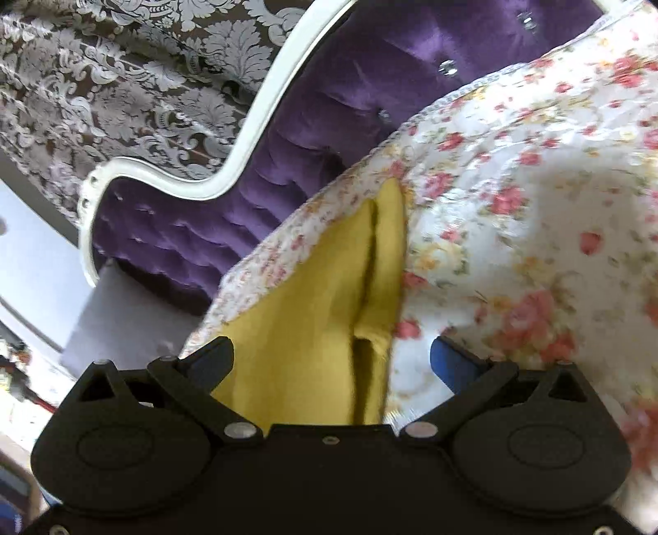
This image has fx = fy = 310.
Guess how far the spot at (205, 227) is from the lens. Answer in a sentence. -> The estimated depth of the spot at (205, 227) from the camera is 26.6 in.
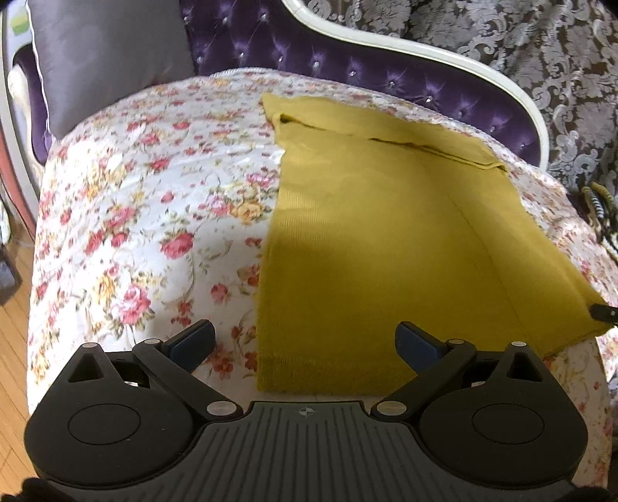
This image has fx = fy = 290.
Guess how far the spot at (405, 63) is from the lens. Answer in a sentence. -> The estimated depth of the spot at (405, 63) from the camera is 22.2 in.
